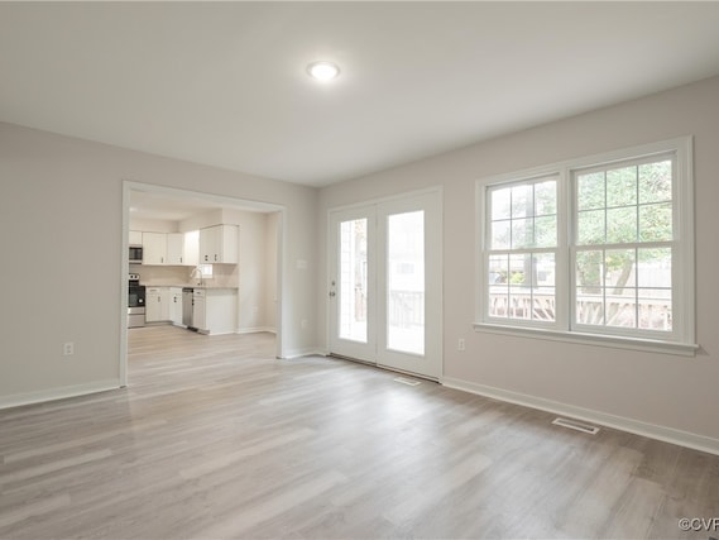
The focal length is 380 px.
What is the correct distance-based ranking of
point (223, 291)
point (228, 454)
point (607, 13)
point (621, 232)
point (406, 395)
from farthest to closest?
point (223, 291), point (406, 395), point (621, 232), point (228, 454), point (607, 13)

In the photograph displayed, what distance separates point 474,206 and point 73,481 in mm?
3922

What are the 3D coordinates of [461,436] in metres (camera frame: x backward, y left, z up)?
(-2.89, -0.77, -1.26)

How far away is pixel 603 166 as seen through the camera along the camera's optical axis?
3292 mm

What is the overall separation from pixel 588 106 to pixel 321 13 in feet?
7.82

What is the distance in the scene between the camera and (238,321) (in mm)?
8133

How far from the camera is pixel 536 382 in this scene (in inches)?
141

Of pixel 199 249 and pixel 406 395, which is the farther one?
pixel 199 249

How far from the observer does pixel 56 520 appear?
1.85 meters

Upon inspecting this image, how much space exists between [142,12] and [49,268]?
9.31ft

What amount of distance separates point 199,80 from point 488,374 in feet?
12.1

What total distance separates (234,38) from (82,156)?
8.71ft

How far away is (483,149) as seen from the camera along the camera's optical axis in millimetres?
4018

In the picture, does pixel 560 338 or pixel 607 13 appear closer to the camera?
pixel 607 13

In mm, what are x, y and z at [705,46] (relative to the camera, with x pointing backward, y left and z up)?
(-2367, -2112, 1364)

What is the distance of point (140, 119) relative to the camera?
3426mm

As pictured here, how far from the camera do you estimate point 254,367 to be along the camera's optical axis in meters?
5.04

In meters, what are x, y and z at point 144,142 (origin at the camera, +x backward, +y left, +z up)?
(-4.00, 2.27, 1.35)

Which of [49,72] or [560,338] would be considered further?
[560,338]

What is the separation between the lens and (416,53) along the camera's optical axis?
2.43 m

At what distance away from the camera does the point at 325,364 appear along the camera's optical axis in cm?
524

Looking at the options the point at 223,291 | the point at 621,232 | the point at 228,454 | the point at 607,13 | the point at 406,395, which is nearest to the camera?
the point at 607,13

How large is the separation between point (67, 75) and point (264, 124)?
4.86 ft
